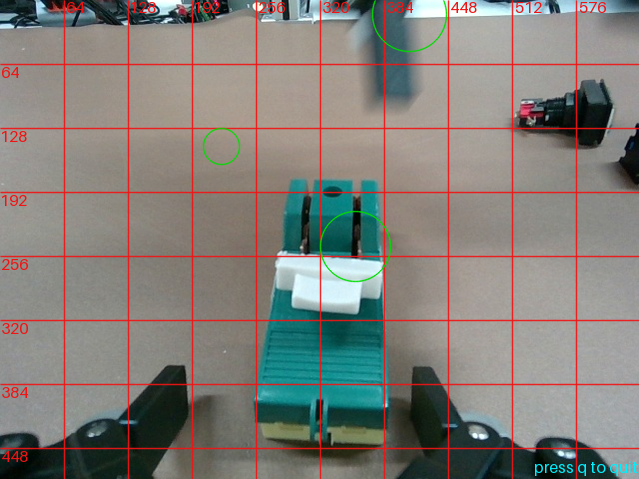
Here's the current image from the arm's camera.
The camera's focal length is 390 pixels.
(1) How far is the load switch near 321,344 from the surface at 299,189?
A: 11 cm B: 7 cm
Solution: B
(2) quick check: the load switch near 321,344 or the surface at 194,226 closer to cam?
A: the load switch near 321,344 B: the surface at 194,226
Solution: A
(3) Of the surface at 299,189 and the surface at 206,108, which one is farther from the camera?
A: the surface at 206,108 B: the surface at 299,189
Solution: A
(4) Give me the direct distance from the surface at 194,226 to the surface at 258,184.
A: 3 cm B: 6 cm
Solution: B
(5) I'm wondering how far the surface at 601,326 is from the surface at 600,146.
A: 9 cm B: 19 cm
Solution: B
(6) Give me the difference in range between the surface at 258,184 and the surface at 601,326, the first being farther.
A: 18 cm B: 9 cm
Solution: B
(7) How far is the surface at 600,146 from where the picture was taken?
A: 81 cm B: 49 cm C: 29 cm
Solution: C
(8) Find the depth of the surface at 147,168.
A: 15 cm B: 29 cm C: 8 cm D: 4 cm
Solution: B
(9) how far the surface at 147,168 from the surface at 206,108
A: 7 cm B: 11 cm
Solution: B
